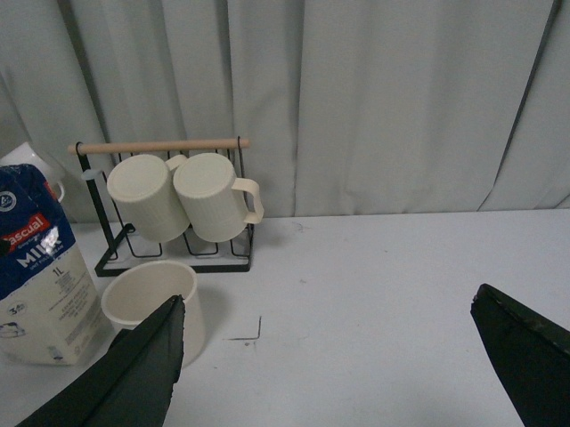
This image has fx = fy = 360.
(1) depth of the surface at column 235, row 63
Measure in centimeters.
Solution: Maybe 45.8 cm.
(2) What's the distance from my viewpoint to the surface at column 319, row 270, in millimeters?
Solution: I'd say 519 mm.
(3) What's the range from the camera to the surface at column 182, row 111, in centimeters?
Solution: Its depth is about 50.4 cm.
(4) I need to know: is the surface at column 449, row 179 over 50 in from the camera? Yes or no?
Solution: no
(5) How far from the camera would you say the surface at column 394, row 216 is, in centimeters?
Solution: That's 65.1 cm.
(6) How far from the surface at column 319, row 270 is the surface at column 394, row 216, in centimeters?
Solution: Around 21.7 cm, point to point.
